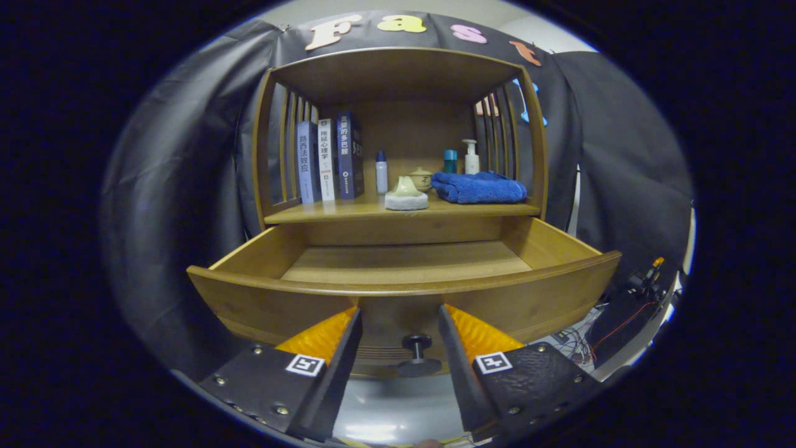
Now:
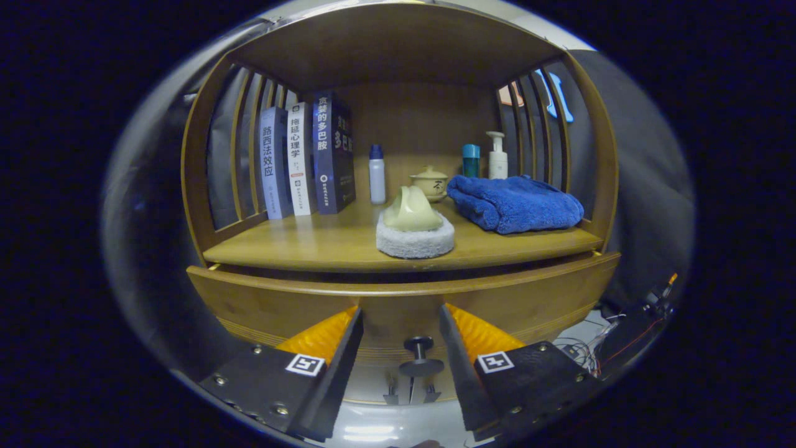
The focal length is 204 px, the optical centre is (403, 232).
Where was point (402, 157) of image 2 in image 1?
[400, 160]
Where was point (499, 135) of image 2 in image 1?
[472, 142]
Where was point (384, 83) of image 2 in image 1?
[385, 102]
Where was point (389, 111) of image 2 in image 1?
[390, 125]
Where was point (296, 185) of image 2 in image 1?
[325, 179]
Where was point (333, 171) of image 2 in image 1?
[352, 169]
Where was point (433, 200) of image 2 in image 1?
[422, 190]
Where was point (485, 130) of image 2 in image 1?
[462, 139]
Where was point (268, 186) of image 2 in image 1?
[304, 179]
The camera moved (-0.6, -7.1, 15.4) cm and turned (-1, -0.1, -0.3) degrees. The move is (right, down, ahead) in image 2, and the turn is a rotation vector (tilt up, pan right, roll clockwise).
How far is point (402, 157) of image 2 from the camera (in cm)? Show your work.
In image 1: (400, 160)
Lens distortion: too large to triangulate
Estimated depth ≈ 46.4 cm
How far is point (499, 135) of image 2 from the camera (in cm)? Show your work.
In image 1: (472, 142)
Lens distortion: too large to triangulate
Estimated depth ≈ 36.7 cm
